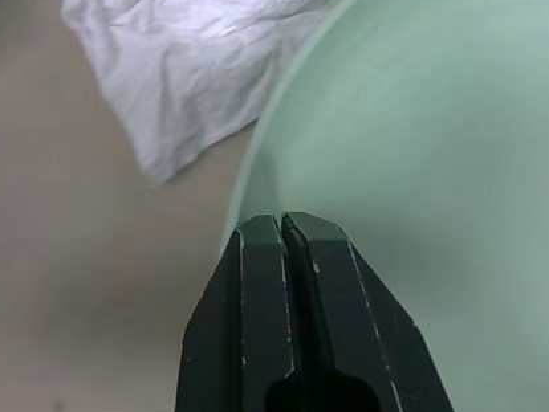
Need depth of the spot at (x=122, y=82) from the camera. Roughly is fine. Approximately 116 millimeters
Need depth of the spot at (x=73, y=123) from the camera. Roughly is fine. Approximately 121 millimeters
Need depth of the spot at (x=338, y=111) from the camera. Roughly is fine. Approximately 117 millimeters
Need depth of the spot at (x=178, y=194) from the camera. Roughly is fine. Approximately 123 millimeters
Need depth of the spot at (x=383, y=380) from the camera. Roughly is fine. Approximately 64 millimeters
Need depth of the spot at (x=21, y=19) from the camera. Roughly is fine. Approximately 122 millimeters
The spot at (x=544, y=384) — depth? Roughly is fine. Approximately 124 millimeters
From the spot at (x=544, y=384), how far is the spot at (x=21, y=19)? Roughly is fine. Approximately 150 millimeters
